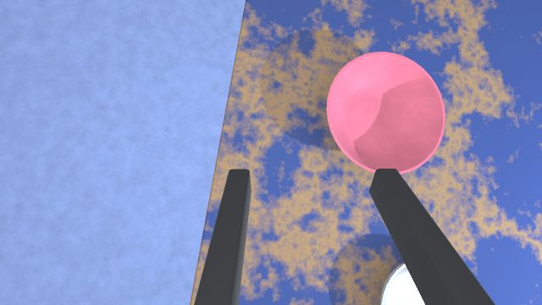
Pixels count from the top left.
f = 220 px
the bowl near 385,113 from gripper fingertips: 22.1 centimetres
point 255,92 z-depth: 28.2 centimetres
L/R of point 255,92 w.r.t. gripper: Left
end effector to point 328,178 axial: 11.9 centimetres
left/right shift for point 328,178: Right: 4.8 centimetres
